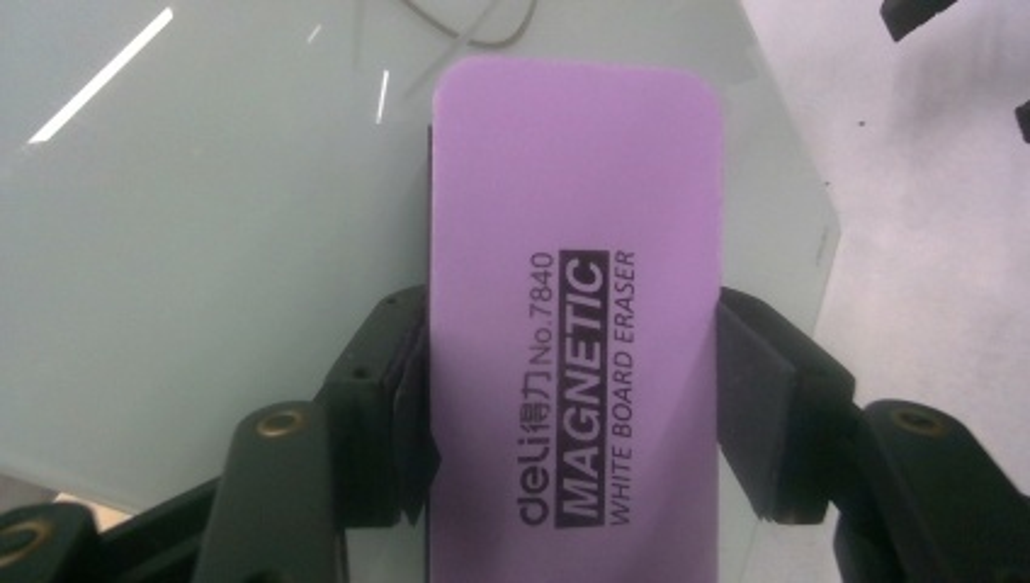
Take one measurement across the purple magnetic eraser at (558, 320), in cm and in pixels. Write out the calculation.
Real size ≈ 4.5 cm
Endpoints: (431, 320), (712, 320)
Size in the image = 712 - 431 = 281 px
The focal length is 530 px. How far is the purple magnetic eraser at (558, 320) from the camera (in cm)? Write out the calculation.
Distance from the camera = focal length * real size / size in the image = 530 * 4.5 / 281 = 8.5 cm
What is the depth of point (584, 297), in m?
0.082
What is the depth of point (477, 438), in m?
0.078
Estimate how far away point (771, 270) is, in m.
0.209
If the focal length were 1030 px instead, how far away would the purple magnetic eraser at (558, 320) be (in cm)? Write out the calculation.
Distance from the camera = focal length * real size / size in the image = 1030 * 4.5 / 281 = 16.5 cm
